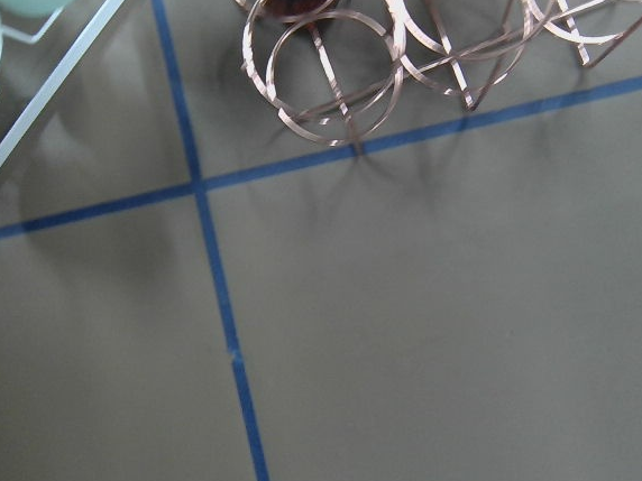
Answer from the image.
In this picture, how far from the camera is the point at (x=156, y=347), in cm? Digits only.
41.1
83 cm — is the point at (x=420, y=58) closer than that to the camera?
Yes.
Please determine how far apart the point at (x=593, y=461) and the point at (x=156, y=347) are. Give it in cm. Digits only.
33.8
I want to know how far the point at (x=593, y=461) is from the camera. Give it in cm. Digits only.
37.1
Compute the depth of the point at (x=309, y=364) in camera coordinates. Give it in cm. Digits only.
39.6
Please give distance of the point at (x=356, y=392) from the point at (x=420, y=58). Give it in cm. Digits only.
25.5
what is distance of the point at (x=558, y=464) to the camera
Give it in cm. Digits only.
37.3
